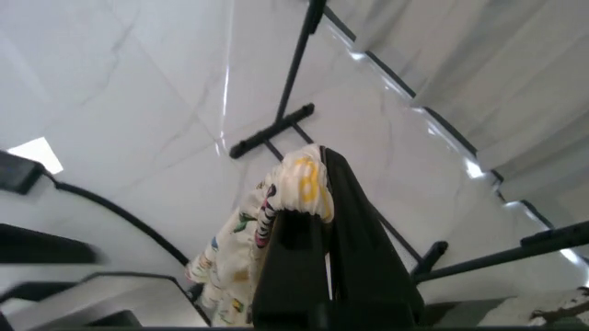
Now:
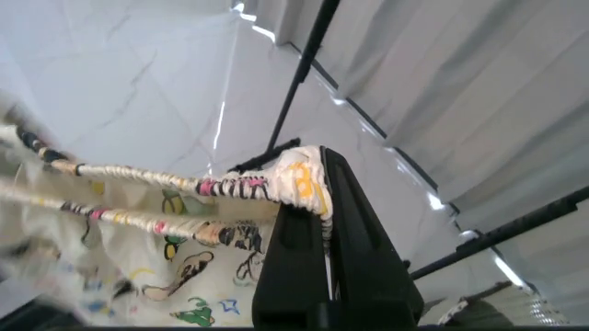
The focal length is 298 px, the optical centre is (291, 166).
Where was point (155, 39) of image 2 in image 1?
out of view
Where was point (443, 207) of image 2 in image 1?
[483, 175]
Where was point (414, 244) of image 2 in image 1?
[451, 219]
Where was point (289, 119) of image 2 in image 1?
[299, 80]
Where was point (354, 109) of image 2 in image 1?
[376, 64]
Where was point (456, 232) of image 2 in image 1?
[500, 203]
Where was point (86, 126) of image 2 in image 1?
[62, 105]
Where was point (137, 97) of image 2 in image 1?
[121, 67]
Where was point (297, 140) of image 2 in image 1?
[310, 106]
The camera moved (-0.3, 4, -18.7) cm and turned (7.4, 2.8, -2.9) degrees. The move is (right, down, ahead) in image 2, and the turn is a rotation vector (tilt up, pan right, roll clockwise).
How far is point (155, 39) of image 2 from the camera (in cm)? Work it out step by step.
Match in image 1: out of view, so can't triangulate
Depth by eye ≈ 155.4 cm
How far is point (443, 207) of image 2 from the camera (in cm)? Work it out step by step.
Match in image 1: (483, 175)
Lens distortion: small
Without the rotation = (483, 175) rotated by (-7.4, -2.8, 2.9) degrees = (464, 222)
Disparity in x = 464 - 443 = 21 px
Pixels from centre = 464 - 291 = 173 px
Depth = (focal length · move right - pixels from centre · move ahead) / disparity = (298 · (-0.3) - 173 · (-18.7)) / 21 = (-89.4 - (-3235.1)) / 21 = 3145.7 / 21 = 149.8 cm
